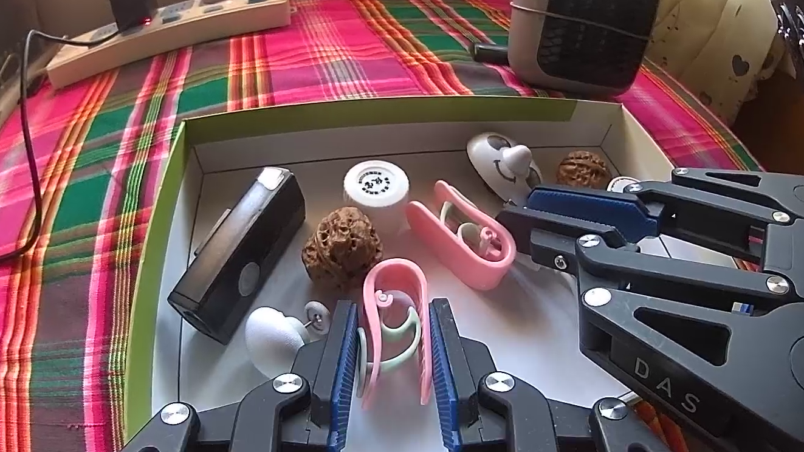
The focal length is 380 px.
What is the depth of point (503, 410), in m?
0.070
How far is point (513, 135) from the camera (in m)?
0.191
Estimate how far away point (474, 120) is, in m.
0.179
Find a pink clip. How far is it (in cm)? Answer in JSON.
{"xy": [483, 267], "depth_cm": 13.3}
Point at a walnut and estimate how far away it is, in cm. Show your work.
Pixel: (341, 251)
Endpoints: (317, 283), (368, 218)
Size in pixels = √((368 - 317)² + (283 - 218)²) = 83 px
True size ≈ 2.9 cm
Distance = focal length × true size / size in pixels = 380 × 2.9 / 83 = 13.3 cm
